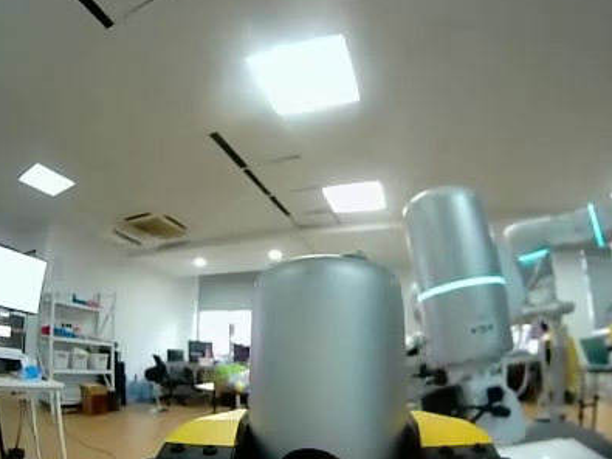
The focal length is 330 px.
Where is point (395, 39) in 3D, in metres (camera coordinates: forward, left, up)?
(1.686, -0.501, 1.161)

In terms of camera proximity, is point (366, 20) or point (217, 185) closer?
point (366, 20)

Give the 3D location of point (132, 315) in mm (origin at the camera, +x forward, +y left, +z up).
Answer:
(4987, 3039, -1380)

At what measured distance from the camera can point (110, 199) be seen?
3404 mm

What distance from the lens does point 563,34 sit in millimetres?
1306

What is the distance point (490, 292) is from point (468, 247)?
5.0 centimetres

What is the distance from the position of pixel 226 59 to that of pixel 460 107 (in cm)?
168.5

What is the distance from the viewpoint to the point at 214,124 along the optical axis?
2439 mm

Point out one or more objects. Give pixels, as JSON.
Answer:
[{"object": "probe", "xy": [329, 400]}]

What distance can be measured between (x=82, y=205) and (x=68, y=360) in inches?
80.51

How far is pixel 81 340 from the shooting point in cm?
353.6

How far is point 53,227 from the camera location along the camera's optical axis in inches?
148.82

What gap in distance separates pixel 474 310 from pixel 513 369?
16.128 feet

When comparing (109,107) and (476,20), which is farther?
(109,107)

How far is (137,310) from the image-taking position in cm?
512.7

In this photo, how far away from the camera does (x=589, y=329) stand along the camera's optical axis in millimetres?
3948

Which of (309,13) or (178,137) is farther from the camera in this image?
(178,137)

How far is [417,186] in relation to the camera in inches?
132.62
